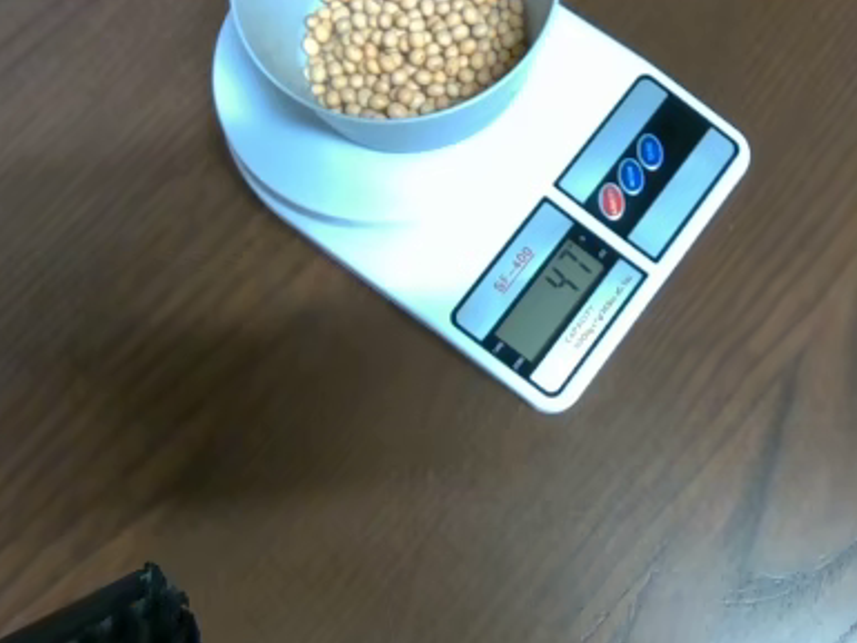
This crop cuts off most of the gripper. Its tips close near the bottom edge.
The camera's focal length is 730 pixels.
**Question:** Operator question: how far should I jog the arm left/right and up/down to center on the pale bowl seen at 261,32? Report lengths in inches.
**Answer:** Left: 3.9 inches, up: 2.6 inches

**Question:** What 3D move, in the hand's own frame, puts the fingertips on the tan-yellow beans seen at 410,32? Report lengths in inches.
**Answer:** Left: 1.9 inches, up: 2.6 inches, forward: 9.7 inches

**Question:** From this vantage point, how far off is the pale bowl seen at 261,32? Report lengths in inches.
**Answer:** Approx. 10.4 inches

